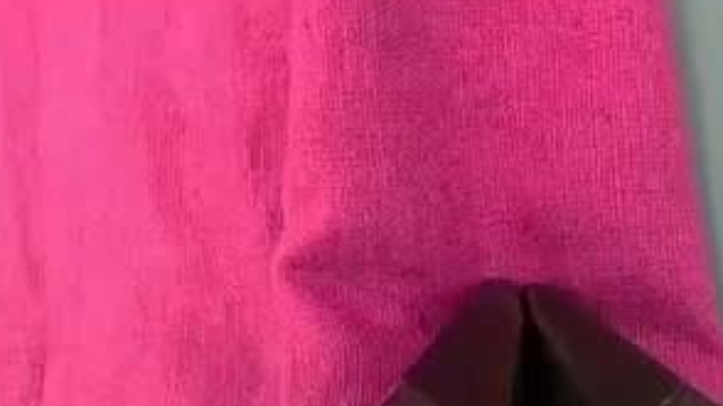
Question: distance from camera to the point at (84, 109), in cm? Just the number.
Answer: 15.3

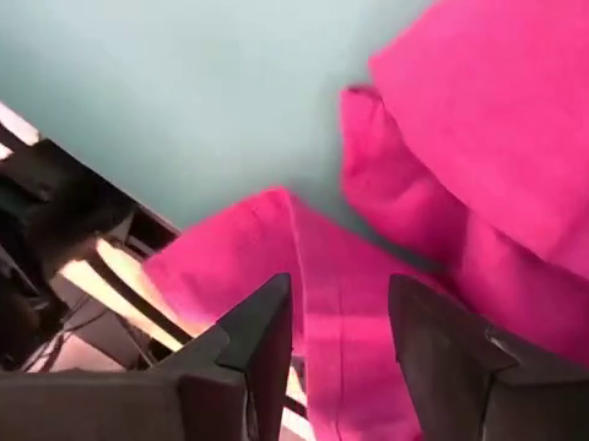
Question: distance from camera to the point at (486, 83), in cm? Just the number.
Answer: 13.1

